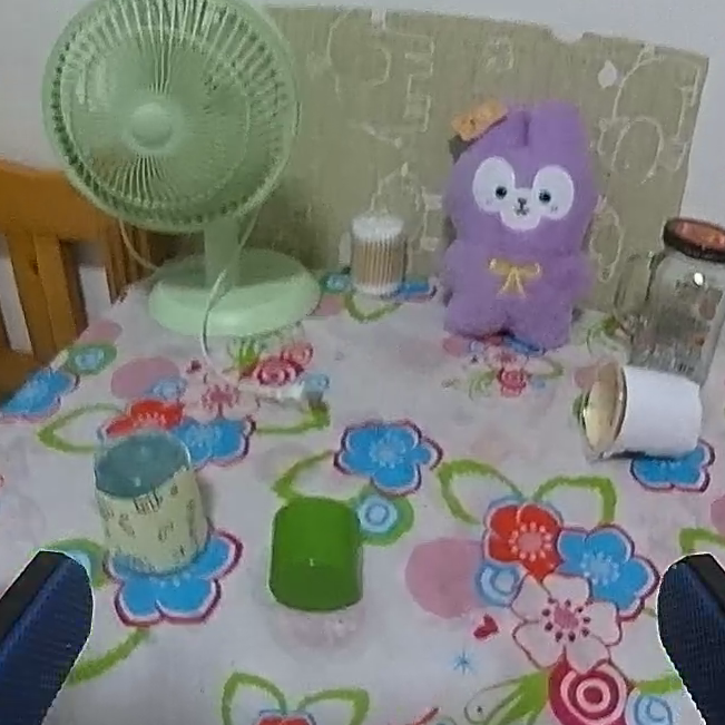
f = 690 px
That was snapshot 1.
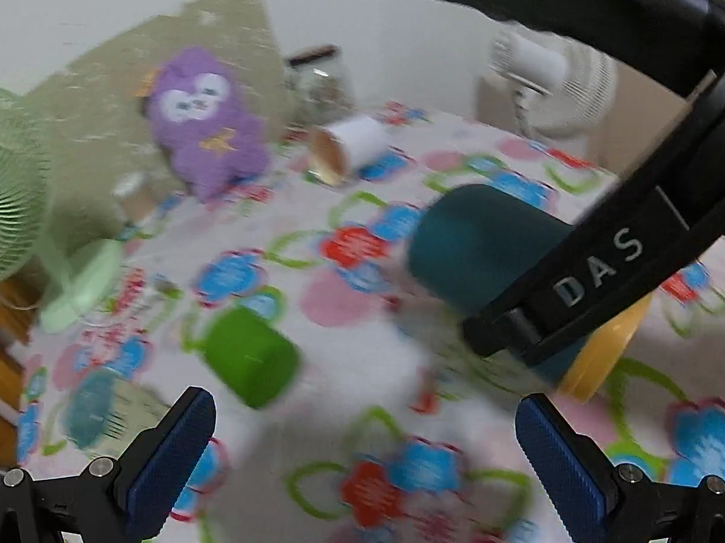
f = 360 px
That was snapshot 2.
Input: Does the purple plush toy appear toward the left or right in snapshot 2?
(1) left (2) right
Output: 1
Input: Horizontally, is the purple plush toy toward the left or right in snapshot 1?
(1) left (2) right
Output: 2
